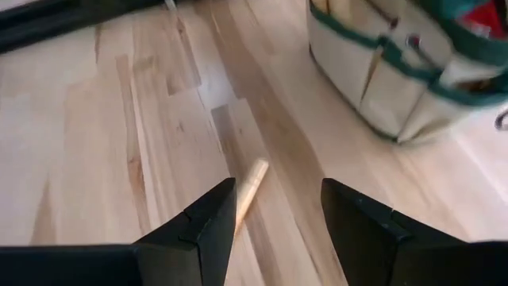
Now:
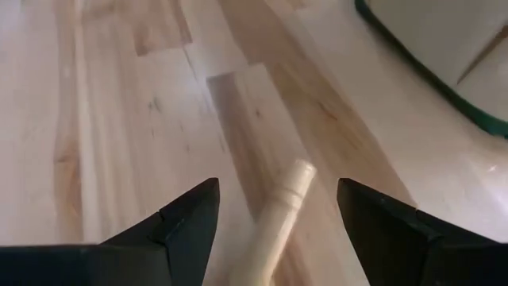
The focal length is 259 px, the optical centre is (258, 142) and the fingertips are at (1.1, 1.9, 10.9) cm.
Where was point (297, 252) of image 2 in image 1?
[257, 209]
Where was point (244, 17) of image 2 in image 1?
[235, 65]
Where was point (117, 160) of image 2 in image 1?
[161, 161]
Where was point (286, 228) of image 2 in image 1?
[250, 196]
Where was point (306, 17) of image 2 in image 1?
[275, 63]
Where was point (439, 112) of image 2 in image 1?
[352, 124]
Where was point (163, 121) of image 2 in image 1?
[185, 137]
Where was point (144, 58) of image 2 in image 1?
[173, 97]
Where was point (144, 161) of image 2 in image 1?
[176, 161]
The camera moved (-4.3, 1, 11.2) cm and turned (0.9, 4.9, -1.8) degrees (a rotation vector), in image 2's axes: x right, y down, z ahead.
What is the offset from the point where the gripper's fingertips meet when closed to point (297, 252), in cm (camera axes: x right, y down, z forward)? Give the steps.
In image 1: (257, 209)
Lens distortion: small
Without the rotation = (257, 209) rotated by (-0.9, -4.9, 1.8) degrees = (233, 213)
Shift in x = 233 - 297 = -64 px
Pixels from centre = 233 - 258 = -25 px
Depth = (focal length * move right - pixels from centre * move ahead) / shift = (259 * (-4.3) - (-25) * 11.2) / (-64) = (-1113.7 - (-280)) / (-64) = -833.7 / (-64) = 13.0 cm
Right of the camera = (x - centre x) * depth / focal length = (297 - 258) * 13.0 / 259 = 2.0 cm
Down from the camera = (y - centre y) * depth / focal length = (252 - 142) * 13.0 / 259 = 5.5 cm
From the fingertips = (right, down, depth) - fingertips = (2.0, 5.5, 13.0) - (1.1, 1.9, 10.9) = (0.9, 3.6, 2.1) cm
Between the fingers? no
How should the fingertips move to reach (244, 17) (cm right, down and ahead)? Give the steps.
In image 1: (235, 65)
Lens distortion: small
Without the rotation = (235, 65) rotated by (-0.9, -4.9, 1.8) degrees = (215, 68)
Shift in y = 68 - 17 = 51 px
Pixels from centre = 68 - 142 = -74 px
Depth = (focal length * move down - pixels from centre * move ahead) / shift = (259 * 1 - (-74) * 11.2) / 51 = (259 - (-828.8)) / 51 = 1087.8 / 51 = 21.3 cm
Right of the camera ≈ -1.2 cm
Down from the camera ≈ -10.5 cm
From the fingertips = (right, down, depth) - fingertips = (-1.2, -10.5, 21.3) - (1.1, 1.9, 10.9) = (-2.3, -12.4, 10.4) cm
Between the fingers? no
